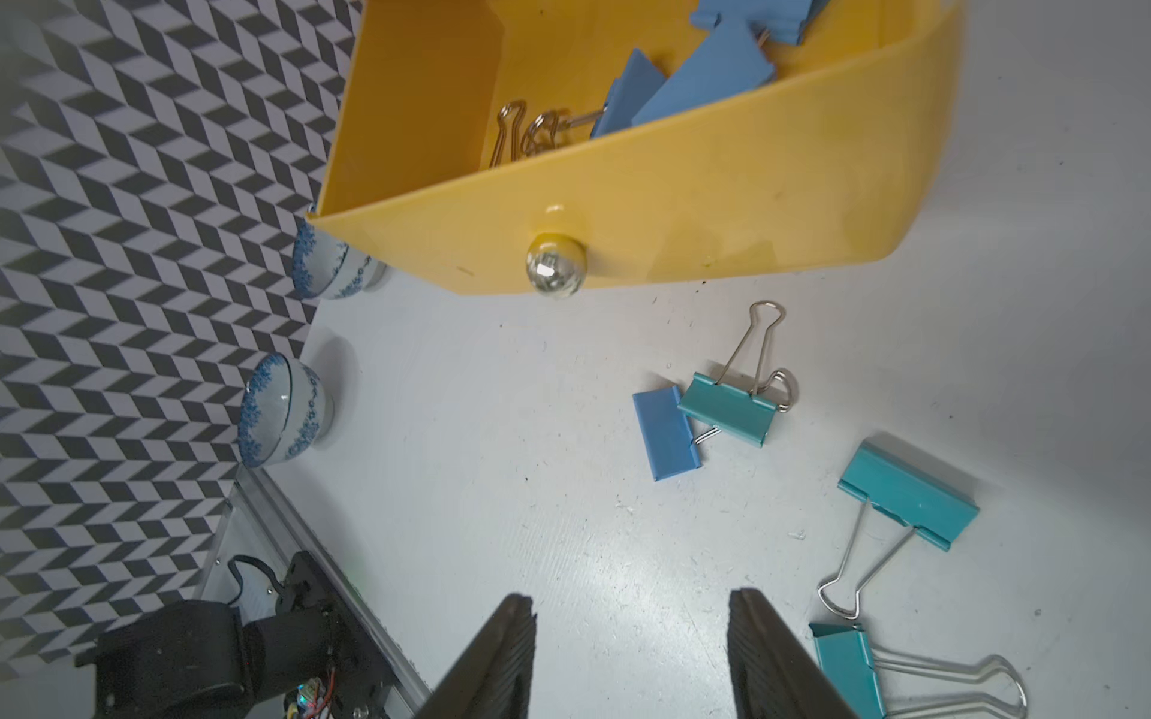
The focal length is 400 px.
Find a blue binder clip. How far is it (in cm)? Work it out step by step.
Pixel: (881, 480)
Endpoints: (838, 615), (922, 472)
Apparent span = sqrt((922 - 838)**2 + (615 - 472)**2) = 166 px
Physical span ~ 7.6 cm
Depth = focal length * physical span / apparent span = 400 * 7.6 / 166 = 18.3 cm
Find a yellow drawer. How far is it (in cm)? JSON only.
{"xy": [785, 178], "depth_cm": 9.5}
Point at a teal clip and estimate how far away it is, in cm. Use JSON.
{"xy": [737, 413], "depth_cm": 22.0}
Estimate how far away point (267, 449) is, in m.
0.437
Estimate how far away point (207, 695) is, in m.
0.301
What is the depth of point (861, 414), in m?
0.208
